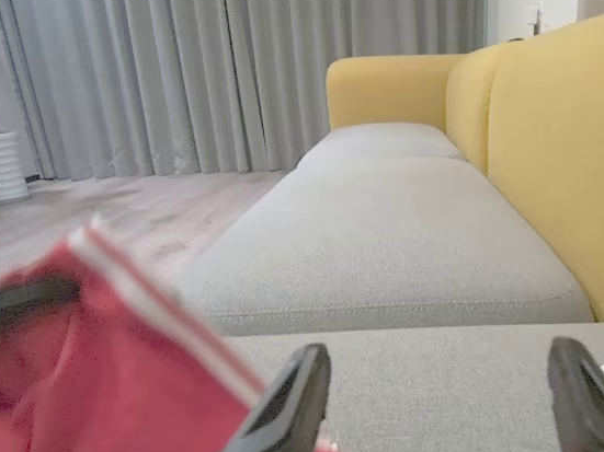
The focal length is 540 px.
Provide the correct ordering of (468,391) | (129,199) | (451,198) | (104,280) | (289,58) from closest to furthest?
(104,280) → (468,391) → (451,198) → (129,199) → (289,58)

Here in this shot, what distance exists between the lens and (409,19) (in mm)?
3613

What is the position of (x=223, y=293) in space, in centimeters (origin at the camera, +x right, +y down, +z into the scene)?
(-9.4, 8.5, 70.0)

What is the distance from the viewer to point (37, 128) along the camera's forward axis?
411.1 cm

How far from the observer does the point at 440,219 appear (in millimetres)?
867

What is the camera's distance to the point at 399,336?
461mm

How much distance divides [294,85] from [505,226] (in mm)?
3125

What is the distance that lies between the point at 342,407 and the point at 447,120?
7.948 ft

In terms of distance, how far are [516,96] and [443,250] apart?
2.159 ft

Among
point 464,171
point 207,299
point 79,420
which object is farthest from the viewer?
point 464,171

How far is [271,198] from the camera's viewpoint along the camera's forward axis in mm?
1196

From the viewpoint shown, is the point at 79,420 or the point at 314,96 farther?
the point at 314,96

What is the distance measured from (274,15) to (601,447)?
389.7cm

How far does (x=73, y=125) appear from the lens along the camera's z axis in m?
4.078

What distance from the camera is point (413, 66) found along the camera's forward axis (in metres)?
2.810

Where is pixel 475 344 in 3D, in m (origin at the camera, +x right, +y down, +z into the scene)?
(0.140, 0.096, 0.422)

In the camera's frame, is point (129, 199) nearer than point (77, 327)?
No

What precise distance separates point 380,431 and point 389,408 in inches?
1.01

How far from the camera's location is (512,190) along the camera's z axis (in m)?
1.219

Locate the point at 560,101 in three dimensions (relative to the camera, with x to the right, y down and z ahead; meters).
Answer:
(0.420, -0.211, 0.863)

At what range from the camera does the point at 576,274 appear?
2.357 feet

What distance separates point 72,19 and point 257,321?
376.3cm

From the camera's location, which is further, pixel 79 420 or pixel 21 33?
pixel 21 33
